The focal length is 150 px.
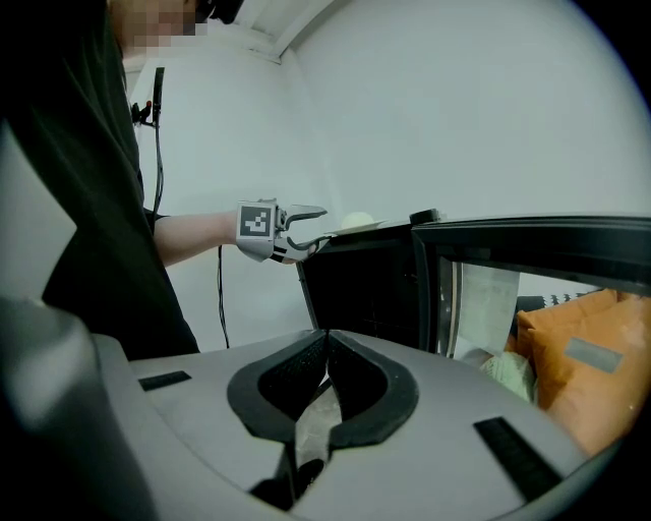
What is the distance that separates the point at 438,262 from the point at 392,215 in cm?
60.3

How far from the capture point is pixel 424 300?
164 mm

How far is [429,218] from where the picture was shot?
0.16 metres

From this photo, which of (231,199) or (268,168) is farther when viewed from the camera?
(268,168)

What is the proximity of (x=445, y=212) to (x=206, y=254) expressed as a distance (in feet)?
3.30

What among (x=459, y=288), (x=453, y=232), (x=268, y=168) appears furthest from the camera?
(x=268, y=168)

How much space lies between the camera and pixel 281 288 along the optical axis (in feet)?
2.51

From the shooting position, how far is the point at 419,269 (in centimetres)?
16.2

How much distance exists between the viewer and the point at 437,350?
0.546 feet

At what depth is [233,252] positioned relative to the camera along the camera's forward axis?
62.2 centimetres

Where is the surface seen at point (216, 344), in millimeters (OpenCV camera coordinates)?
(-490, 386, 540)

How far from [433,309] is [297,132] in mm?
1181

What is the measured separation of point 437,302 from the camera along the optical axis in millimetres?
159

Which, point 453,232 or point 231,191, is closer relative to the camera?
point 453,232

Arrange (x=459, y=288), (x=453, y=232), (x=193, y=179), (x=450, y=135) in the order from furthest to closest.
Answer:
1. (x=193, y=179)
2. (x=450, y=135)
3. (x=459, y=288)
4. (x=453, y=232)

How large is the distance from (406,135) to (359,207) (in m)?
0.41

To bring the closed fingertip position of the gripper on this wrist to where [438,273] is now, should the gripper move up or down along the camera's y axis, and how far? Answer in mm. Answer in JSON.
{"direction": "up", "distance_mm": 35}

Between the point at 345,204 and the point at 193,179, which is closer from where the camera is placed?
the point at 193,179

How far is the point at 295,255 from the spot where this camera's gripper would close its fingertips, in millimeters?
160

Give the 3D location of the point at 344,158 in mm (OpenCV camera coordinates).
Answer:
(97, -550, 765)

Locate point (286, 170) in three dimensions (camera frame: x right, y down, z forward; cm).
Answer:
(-23.3, -50.2, 80.4)

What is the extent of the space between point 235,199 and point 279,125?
58.9 cm

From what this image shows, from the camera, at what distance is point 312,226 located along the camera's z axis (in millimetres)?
903

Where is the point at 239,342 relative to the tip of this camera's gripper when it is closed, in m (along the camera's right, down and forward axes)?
(-0.400, 0.345, 0.502)

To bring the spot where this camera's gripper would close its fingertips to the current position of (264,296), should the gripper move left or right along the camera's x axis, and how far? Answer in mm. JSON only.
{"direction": "left", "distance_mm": 293}

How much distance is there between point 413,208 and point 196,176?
38.27 inches

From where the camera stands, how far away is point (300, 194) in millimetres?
863
